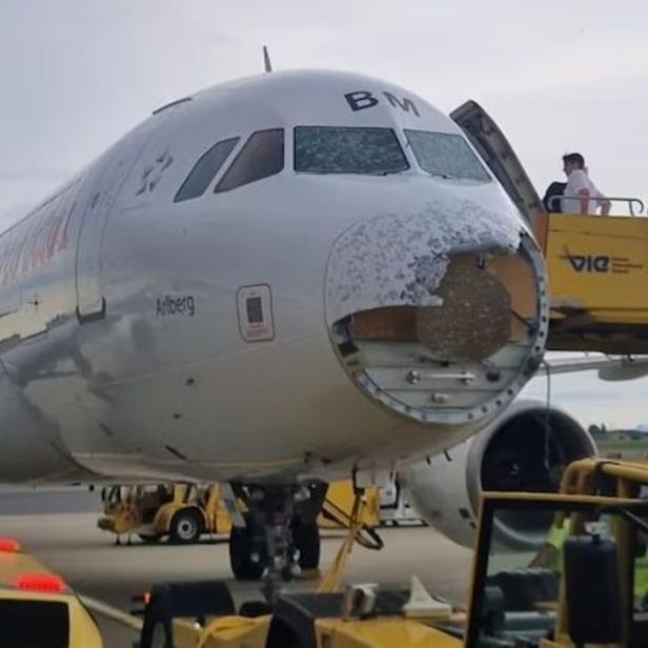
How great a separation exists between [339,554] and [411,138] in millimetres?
2193

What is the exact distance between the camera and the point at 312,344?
22.7ft

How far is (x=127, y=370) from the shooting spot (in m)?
8.32

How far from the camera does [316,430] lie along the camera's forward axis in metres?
7.25

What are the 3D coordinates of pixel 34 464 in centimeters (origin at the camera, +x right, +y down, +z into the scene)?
(-213, 103, 1136)

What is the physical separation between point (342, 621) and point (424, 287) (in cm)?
193

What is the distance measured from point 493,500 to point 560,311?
6429mm

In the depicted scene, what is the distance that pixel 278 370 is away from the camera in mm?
7156

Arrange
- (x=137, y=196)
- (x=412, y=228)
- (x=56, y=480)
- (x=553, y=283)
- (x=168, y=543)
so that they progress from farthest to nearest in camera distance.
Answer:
(x=168, y=543) → (x=56, y=480) → (x=553, y=283) → (x=137, y=196) → (x=412, y=228)

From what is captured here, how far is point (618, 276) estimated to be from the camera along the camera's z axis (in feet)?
34.7

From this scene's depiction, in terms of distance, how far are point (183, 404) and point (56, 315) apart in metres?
2.04

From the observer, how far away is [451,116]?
33.7 ft

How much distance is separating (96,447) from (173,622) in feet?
9.71

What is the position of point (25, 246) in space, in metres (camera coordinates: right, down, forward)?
(-2.19, -0.57, 11.34)

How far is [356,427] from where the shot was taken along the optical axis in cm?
708

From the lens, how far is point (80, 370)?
903 centimetres

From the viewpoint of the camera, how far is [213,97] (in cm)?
877

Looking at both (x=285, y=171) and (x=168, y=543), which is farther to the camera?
(x=168, y=543)

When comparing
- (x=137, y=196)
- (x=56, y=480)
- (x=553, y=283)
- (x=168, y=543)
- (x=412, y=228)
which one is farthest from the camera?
(x=168, y=543)

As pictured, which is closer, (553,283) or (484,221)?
(484,221)

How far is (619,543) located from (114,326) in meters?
4.90

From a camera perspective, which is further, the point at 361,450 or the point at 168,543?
the point at 168,543

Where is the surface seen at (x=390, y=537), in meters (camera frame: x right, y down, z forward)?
(0.99, 3.14, 22.81)
